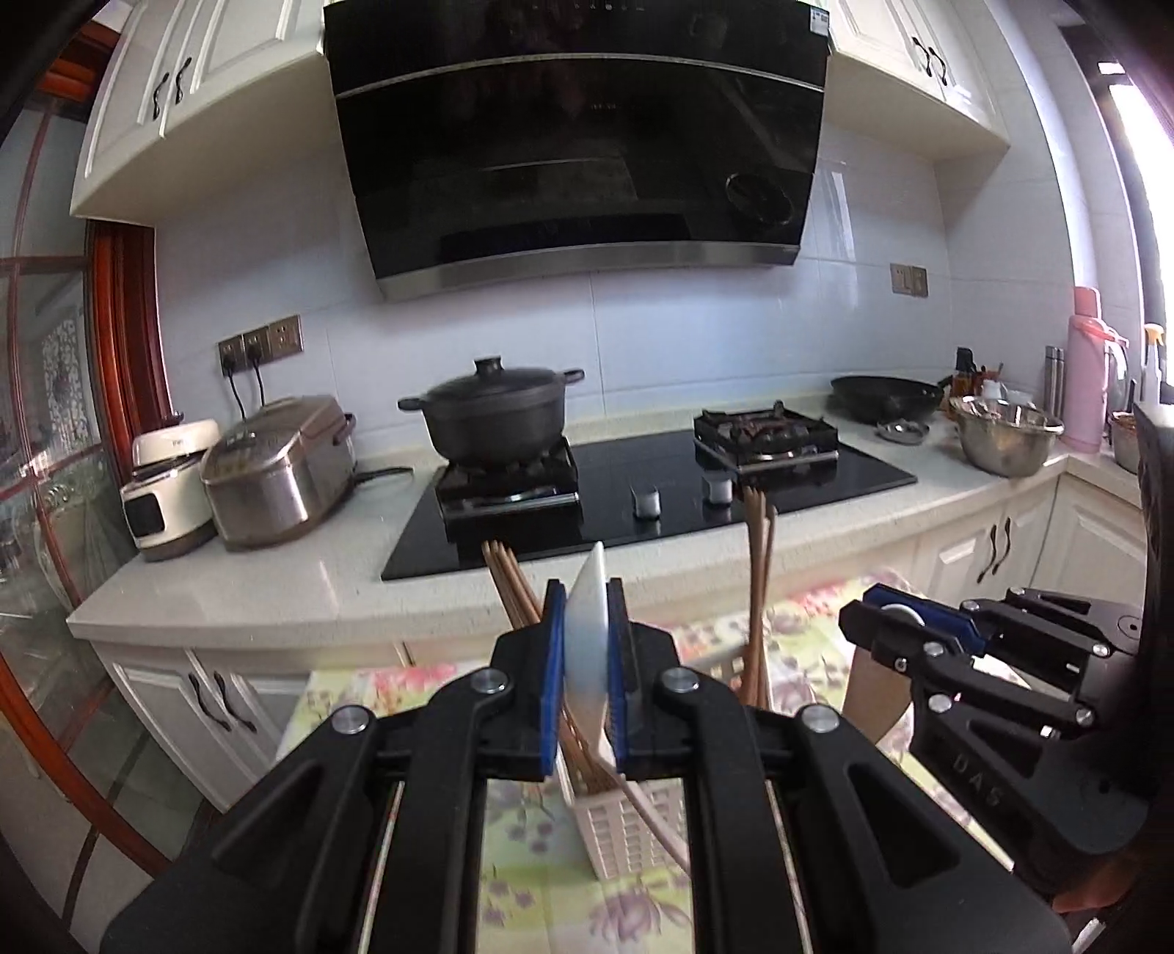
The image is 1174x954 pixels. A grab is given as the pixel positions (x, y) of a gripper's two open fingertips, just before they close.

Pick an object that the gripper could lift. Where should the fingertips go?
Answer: [[485, 608], [536, 580]]

